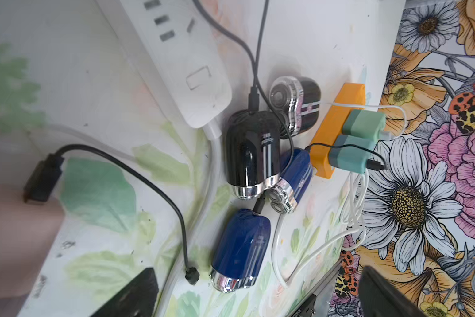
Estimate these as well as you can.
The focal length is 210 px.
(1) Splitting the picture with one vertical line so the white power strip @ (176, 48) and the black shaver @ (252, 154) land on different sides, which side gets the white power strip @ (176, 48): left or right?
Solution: Left
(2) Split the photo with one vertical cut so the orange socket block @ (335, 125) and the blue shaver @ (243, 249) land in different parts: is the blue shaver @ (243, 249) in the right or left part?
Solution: Left
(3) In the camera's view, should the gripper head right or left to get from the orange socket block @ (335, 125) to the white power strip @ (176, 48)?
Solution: Left
